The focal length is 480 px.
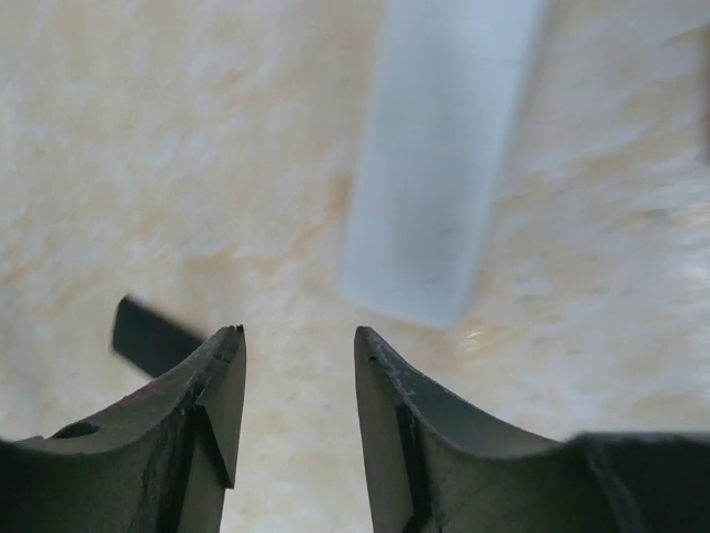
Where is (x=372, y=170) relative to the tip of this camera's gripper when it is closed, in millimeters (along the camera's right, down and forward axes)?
(25, -59, 43)

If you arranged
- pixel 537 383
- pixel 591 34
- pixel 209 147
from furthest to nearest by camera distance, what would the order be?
pixel 209 147, pixel 537 383, pixel 591 34

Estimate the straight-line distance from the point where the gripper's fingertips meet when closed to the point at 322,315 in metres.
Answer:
0.080

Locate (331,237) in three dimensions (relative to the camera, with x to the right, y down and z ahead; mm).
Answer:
(-11, -13, 219)

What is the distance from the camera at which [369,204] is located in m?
0.193

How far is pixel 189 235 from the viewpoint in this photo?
0.801ft

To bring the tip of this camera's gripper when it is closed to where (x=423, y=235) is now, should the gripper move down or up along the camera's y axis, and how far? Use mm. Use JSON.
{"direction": "up", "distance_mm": 33}

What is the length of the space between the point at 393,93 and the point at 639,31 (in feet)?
0.273

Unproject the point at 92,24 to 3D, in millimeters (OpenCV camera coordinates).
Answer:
(-138, -127, 239)

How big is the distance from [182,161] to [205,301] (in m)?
0.073

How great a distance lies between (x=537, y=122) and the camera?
0.184m

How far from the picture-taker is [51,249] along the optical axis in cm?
28.0

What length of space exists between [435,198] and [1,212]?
11.01 inches

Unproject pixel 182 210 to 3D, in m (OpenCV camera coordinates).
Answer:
(-0.090, -0.029, 0.243)

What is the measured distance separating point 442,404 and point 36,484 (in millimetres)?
66

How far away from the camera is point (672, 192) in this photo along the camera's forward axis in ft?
0.575

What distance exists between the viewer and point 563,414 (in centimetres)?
20.1

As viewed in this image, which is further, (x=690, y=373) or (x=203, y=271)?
(x=203, y=271)

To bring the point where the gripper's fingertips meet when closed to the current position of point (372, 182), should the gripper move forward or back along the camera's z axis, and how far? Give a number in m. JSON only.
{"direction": "forward", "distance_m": 0.043}

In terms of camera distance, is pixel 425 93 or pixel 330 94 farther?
pixel 330 94

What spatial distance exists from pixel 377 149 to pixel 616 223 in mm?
91

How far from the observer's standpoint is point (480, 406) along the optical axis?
0.693 feet

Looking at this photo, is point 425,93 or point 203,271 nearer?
point 425,93

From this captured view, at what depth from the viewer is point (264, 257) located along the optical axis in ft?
0.761

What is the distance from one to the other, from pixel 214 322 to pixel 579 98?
192 millimetres

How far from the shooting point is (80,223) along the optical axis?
26.8 cm

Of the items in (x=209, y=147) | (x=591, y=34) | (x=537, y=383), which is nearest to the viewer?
(x=591, y=34)
